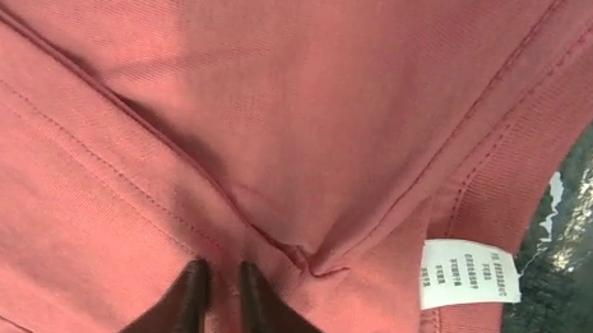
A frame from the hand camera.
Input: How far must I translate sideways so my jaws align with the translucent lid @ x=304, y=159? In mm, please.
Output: No translucent lid in view, so I can't say.
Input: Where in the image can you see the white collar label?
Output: x=468, y=272
